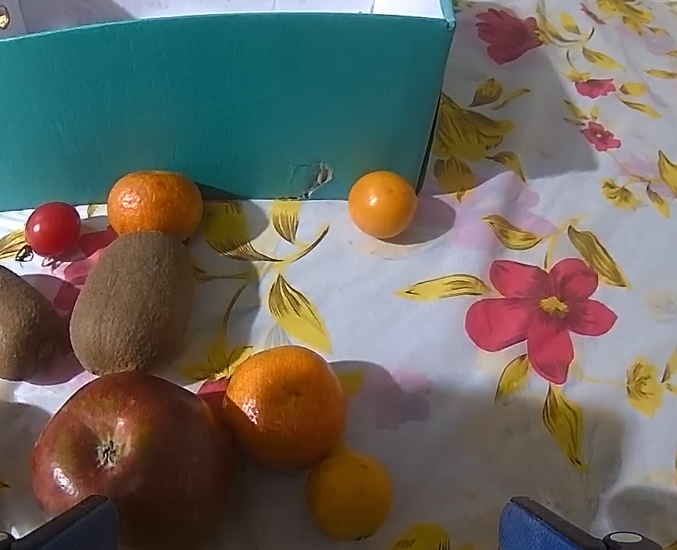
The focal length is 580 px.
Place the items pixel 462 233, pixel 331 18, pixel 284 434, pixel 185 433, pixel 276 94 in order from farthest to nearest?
1. pixel 462 233
2. pixel 276 94
3. pixel 331 18
4. pixel 284 434
5. pixel 185 433

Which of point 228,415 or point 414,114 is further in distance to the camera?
point 414,114

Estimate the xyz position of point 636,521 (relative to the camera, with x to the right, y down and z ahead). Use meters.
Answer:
(0.130, 0.100, 0.211)

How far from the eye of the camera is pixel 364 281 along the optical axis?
10.75 inches

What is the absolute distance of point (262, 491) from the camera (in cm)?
20.5

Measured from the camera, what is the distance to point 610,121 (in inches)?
14.92

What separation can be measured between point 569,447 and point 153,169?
23.1 cm

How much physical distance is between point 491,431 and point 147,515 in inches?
5.60

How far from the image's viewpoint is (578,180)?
13.14 inches

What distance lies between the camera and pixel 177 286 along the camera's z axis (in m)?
0.23

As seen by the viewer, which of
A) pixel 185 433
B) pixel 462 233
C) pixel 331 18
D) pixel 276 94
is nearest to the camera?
pixel 185 433

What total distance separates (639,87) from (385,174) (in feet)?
0.94

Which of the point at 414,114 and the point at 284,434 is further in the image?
the point at 414,114

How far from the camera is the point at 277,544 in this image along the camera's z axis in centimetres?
19.4

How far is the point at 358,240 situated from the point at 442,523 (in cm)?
14.1

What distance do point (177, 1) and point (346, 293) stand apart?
11.18 inches

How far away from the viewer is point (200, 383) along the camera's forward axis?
0.23 metres

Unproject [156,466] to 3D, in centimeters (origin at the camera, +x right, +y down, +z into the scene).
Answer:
(-5.4, 5.6, 16.0)

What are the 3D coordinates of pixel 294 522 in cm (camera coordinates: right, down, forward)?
(-1.6, 9.0, 19.9)

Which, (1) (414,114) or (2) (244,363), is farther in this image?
(1) (414,114)

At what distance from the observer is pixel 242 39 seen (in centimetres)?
22.1

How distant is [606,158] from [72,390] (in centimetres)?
33.8

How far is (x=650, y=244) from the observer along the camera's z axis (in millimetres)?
310
